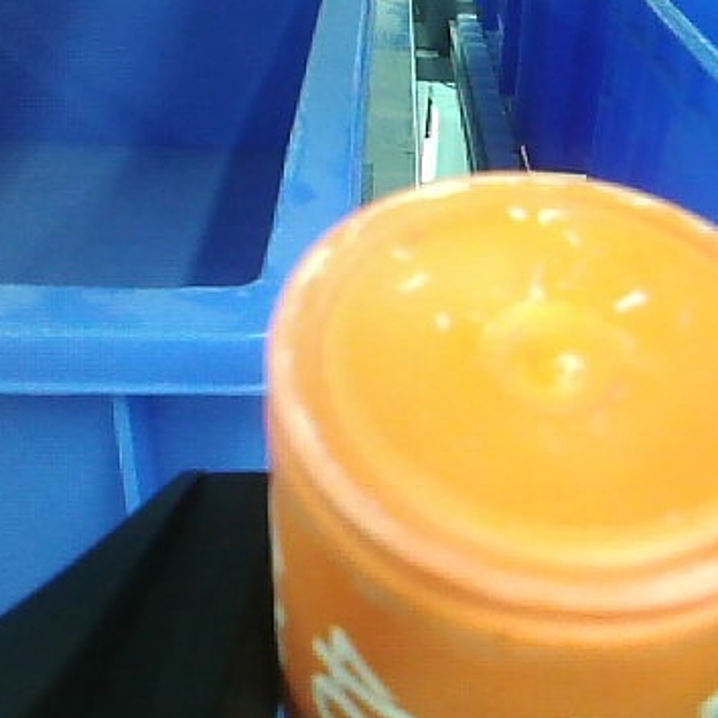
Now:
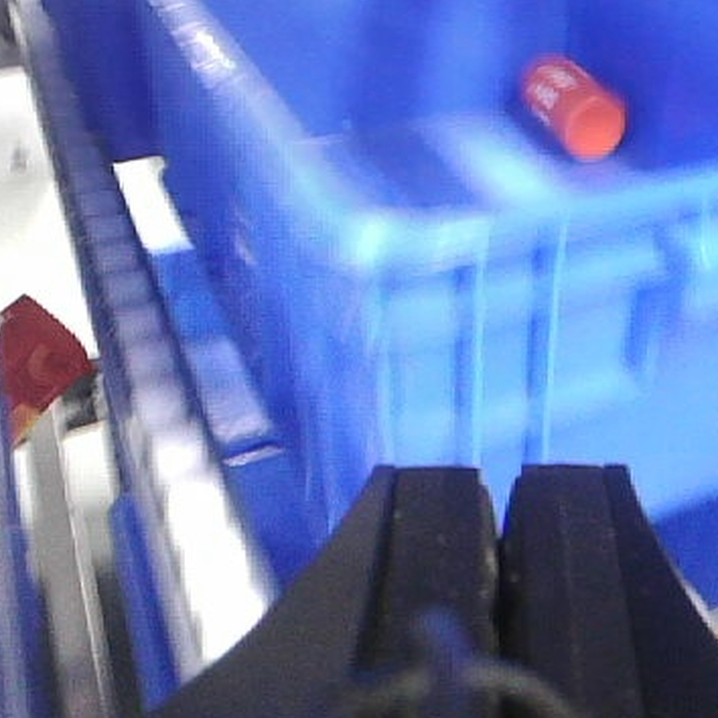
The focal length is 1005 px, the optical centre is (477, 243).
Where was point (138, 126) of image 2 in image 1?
[566, 143]
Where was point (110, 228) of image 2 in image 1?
hidden
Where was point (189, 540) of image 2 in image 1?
hidden
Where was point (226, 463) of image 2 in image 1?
hidden
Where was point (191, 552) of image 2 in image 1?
hidden
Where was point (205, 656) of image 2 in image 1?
hidden
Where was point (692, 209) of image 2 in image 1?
out of view
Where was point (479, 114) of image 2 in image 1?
out of view
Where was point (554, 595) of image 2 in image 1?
on the gripper
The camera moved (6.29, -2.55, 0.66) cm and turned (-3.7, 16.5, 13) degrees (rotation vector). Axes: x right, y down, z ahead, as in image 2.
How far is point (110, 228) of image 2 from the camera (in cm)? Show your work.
Same point in image 1: hidden, so can't triangulate
Estimated depth ≈ 58.5 cm
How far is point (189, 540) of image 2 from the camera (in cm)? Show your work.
Same point in image 1: hidden, so can't triangulate
Estimated depth ≈ 38.7 cm
